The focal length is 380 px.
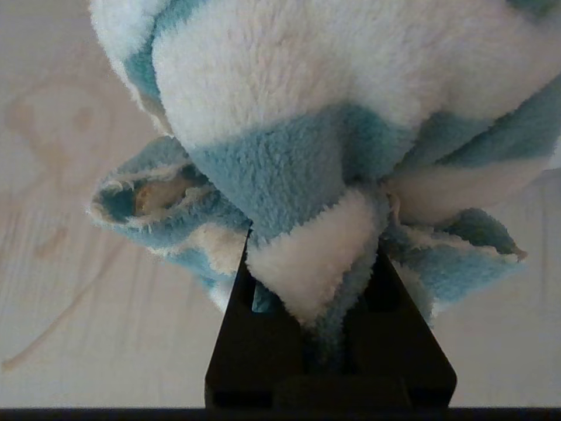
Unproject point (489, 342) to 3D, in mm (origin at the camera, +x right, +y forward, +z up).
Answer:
(154, 275, -97)

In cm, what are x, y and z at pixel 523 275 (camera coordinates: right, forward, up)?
(17.8, 27.5, -4.8)

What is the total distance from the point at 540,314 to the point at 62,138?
429 mm

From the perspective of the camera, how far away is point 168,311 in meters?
0.312

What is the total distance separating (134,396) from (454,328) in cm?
26.2

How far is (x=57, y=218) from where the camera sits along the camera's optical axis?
34.4 centimetres

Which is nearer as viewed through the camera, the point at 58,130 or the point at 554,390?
the point at 554,390

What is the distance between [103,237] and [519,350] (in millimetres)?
346

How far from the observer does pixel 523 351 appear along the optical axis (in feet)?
0.890

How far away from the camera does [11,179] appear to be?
0.361 m

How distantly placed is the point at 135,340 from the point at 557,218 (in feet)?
1.124

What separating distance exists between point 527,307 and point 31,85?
482 mm

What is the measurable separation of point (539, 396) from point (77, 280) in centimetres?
37.9

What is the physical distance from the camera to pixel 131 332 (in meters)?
0.317

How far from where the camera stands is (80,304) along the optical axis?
329mm

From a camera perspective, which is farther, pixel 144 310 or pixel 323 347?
pixel 144 310

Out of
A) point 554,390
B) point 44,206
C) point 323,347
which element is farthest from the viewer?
point 44,206

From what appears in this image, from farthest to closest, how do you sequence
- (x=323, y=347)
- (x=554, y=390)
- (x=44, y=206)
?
(x=44, y=206), (x=554, y=390), (x=323, y=347)

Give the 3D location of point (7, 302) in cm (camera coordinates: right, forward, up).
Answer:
(-25.1, 34.2, -8.4)

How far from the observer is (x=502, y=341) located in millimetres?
274

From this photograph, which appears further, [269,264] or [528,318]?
[528,318]

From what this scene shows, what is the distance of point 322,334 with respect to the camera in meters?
0.082

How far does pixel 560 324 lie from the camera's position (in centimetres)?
26.9
